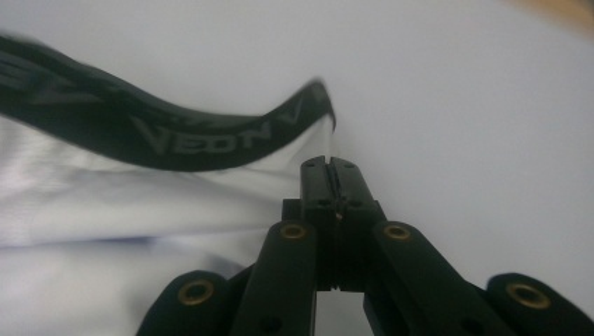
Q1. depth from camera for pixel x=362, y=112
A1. 18.9 cm.

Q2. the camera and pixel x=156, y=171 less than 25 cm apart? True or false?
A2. True.

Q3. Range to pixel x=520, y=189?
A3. 18.5 cm.

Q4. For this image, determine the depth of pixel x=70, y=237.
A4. 10.8 cm.

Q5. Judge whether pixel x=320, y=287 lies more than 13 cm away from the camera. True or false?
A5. False.

